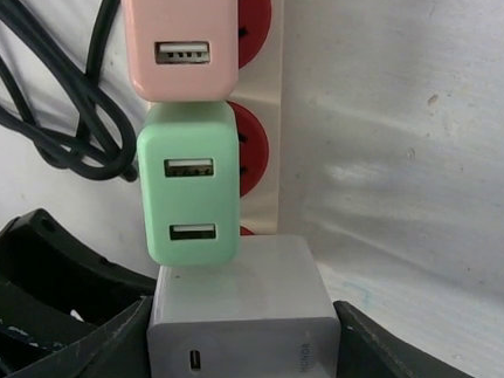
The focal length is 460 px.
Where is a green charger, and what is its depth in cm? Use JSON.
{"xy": [187, 141], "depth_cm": 11.3}
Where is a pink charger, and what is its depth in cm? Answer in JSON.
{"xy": [180, 9], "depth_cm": 10.2}
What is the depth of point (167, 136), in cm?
11.2
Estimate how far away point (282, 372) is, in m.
0.125
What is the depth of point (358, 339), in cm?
11.2
